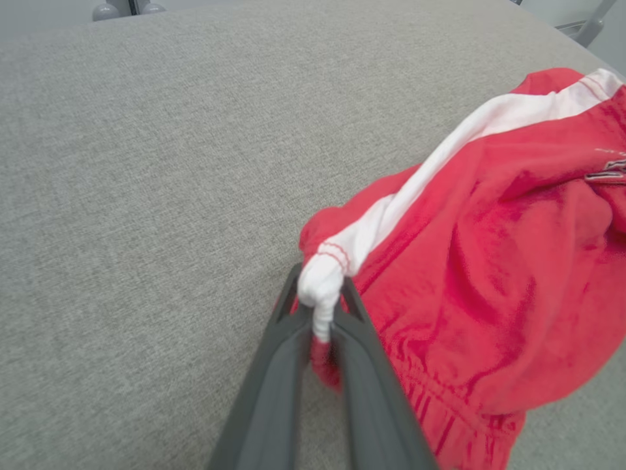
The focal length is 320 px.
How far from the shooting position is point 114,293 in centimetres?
12.8

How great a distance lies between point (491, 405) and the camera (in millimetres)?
118

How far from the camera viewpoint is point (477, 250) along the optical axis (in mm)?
149

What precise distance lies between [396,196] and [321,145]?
74mm

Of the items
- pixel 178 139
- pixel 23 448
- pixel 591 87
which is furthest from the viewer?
pixel 591 87

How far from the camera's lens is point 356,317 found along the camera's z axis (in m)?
0.083

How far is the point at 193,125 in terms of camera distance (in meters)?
0.187

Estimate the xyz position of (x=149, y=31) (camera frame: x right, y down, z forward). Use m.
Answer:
(-0.122, -0.152, 0.246)

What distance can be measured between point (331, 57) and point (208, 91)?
108mm

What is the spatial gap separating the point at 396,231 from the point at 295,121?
10.6 cm

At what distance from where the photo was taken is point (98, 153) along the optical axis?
0.165 meters

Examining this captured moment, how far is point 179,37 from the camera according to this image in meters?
0.245

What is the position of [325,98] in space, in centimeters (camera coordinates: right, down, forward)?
(0.9, -9.4, 22.4)

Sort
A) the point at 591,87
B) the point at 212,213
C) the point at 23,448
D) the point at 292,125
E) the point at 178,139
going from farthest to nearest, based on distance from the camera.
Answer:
the point at 591,87
the point at 292,125
the point at 178,139
the point at 212,213
the point at 23,448

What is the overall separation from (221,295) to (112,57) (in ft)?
0.620

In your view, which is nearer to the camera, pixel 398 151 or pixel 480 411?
pixel 480 411

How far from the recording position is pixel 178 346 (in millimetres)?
122

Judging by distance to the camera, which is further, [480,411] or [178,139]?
[178,139]

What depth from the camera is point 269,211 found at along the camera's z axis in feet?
0.535

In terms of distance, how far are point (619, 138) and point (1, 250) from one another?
0.359m

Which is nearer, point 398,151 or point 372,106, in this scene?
point 398,151

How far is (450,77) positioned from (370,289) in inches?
9.59

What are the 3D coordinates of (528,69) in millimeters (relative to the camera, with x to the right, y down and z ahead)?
(230, -177, 331)
